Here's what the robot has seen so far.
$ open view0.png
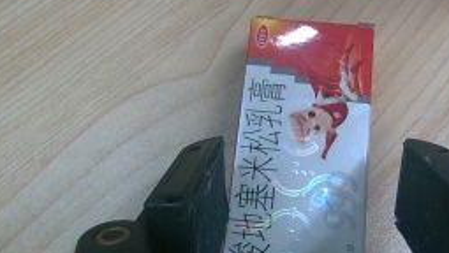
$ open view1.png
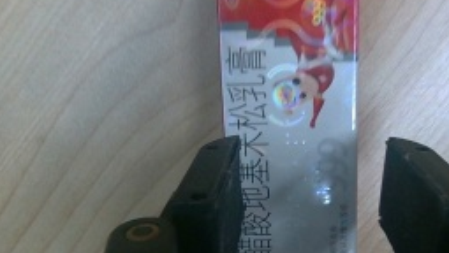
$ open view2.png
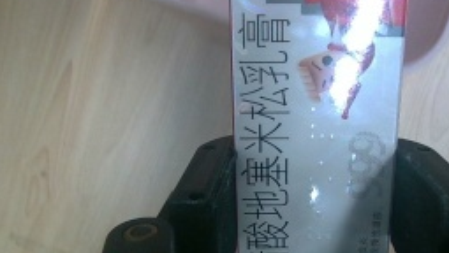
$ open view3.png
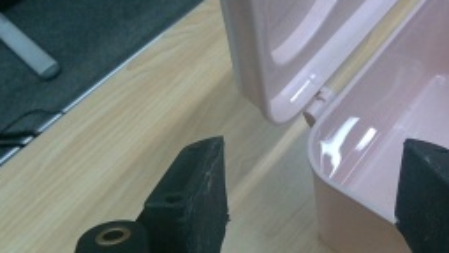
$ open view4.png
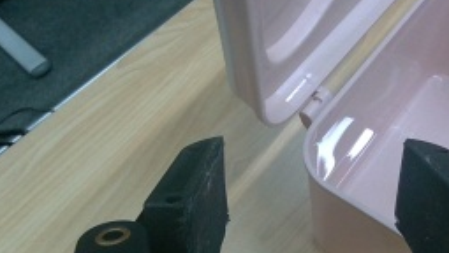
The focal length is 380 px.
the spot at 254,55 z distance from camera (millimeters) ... 139
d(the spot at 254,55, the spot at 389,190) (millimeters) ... 205
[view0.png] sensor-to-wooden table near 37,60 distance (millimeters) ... 159
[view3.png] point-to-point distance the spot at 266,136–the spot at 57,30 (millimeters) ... 1383
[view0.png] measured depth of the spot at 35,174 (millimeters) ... 145
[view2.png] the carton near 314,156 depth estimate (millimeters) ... 91
